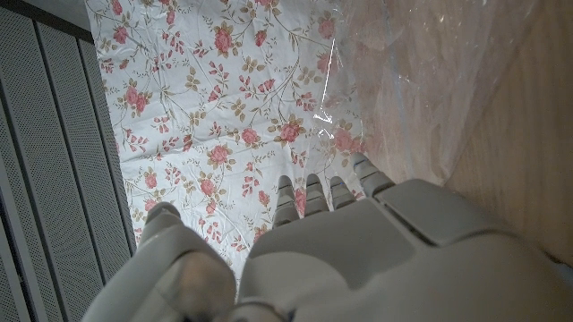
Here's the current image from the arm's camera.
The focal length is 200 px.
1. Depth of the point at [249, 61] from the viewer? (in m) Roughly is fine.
0.62 meters
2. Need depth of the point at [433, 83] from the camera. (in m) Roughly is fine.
0.20 meters
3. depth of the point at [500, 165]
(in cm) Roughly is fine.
14 centimeters
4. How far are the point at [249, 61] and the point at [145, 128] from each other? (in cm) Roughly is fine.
43 centimeters
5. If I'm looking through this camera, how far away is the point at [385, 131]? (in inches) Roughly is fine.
14 inches
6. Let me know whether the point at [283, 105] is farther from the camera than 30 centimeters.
Yep
